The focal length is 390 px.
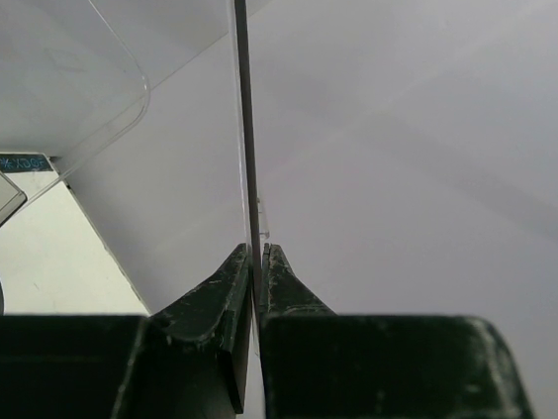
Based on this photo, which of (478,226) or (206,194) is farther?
(206,194)

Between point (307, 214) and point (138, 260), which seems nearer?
point (307, 214)

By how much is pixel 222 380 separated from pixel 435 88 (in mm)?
658

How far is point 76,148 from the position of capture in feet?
2.370

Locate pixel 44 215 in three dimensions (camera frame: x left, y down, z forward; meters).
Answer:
(0.358, 0.009, 0.582)

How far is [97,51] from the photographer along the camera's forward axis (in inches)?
19.93

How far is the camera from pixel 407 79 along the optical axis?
630 mm

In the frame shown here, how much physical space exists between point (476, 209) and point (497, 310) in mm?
167

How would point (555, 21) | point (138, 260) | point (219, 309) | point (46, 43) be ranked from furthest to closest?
point (138, 260) → point (555, 21) → point (46, 43) → point (219, 309)

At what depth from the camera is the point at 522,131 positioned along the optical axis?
1.978 ft

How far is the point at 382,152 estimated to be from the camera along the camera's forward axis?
64.4cm

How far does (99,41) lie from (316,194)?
393 mm

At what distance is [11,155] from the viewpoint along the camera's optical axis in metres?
0.592

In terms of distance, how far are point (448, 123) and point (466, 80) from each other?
71 millimetres

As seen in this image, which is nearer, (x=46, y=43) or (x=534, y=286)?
(x=46, y=43)

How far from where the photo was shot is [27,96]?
0.503 m

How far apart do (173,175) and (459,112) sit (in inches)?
19.52

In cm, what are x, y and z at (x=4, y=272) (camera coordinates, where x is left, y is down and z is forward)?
(33.8, 7.8, 46.8)

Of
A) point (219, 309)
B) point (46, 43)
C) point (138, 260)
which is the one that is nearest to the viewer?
point (219, 309)

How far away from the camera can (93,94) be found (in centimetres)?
59.5

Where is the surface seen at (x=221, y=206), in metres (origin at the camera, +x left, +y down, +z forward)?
(0.104, -0.005, 0.698)

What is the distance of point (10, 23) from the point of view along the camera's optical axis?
38.3 centimetres

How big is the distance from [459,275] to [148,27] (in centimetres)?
60.2
